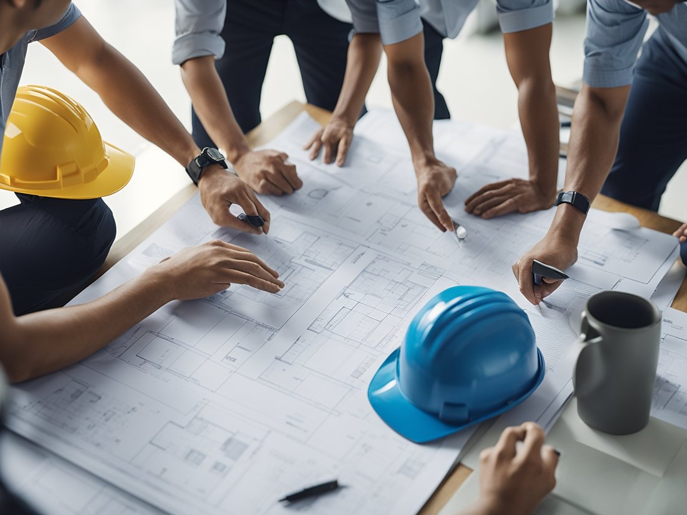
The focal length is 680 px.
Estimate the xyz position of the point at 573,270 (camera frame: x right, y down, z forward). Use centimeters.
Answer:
(43, 2, 127)

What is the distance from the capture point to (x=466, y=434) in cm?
96

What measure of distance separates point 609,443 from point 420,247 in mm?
541

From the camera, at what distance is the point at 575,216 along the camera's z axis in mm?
1297

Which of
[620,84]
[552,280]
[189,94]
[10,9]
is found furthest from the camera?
[189,94]

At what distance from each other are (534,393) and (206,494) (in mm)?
495

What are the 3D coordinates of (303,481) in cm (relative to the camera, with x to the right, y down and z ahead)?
(-5, 30, 91)

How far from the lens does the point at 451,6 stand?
5.70 feet

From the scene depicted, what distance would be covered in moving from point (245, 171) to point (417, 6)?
54cm

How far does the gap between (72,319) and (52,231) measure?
0.94 ft

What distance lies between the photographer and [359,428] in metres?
0.98

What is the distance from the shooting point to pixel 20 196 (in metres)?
1.38

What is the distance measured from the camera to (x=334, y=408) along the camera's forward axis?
101 cm

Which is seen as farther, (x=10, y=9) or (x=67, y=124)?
(x=67, y=124)

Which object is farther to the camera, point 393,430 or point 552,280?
point 552,280

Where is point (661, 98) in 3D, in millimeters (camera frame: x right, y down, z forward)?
(814, -407, 1741)

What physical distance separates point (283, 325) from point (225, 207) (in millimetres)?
345

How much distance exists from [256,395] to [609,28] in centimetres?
100

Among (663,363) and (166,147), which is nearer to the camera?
(663,363)

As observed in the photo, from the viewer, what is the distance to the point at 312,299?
1.23 meters

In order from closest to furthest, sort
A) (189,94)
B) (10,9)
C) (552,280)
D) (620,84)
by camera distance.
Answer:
(10,9) → (552,280) → (620,84) → (189,94)

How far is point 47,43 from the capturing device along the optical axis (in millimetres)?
1443

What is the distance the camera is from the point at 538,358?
1.04m
